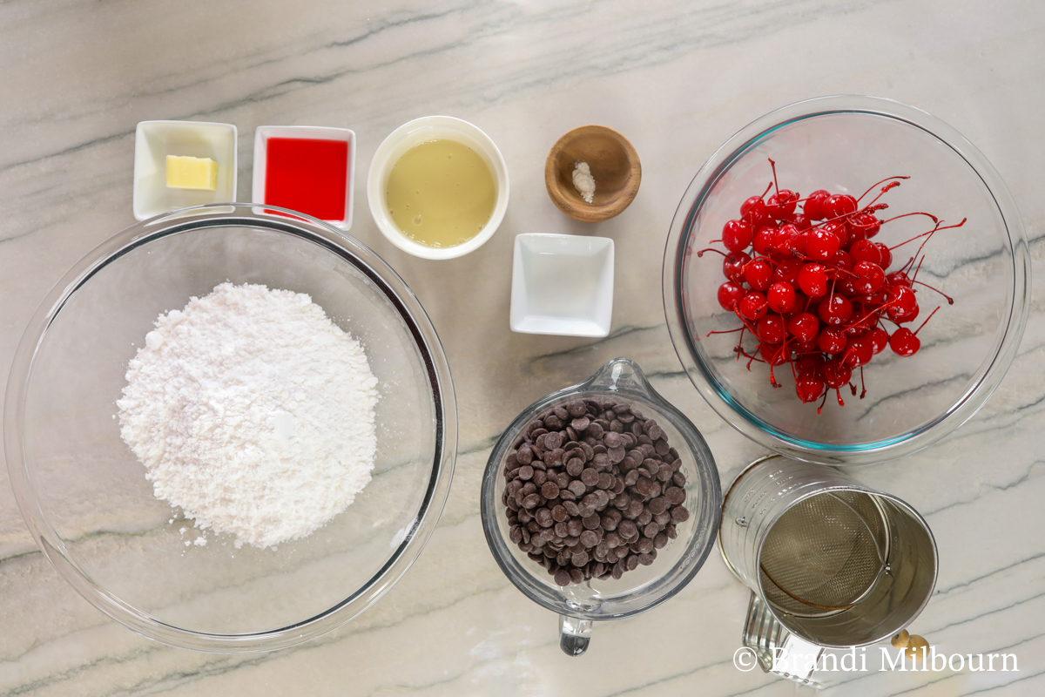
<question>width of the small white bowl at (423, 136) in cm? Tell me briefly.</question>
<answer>Best guess: 9.8 centimeters.</answer>
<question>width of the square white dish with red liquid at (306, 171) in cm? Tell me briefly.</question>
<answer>Best guess: 6.4 centimeters.</answer>
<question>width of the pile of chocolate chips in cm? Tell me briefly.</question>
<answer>Best guess: 11.3 centimeters.</answer>
